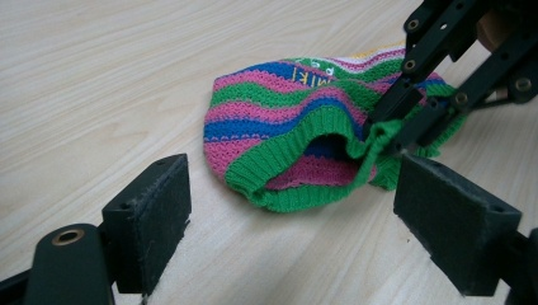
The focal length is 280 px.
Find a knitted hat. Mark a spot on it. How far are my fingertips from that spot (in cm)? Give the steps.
Where the fingertips would meet: pixel (292, 170), depth ≈ 11.4 cm
Knitted hat: pixel (289, 153), depth ≈ 15.8 cm
Ahead = object depth - fingertip depth = 15.8 - 11.4 = 4.4 cm
Right of the fingertips ≈ 0.2 cm
Down from the fingertips ≈ -0.7 cm
Straight-line distance = √(ahead² + right² + down²) = √(4.4² + 0.2² + (-0.7)²) = 4.5 cm
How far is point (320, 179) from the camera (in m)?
0.168
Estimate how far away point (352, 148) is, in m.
0.156
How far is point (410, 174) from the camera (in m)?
0.087
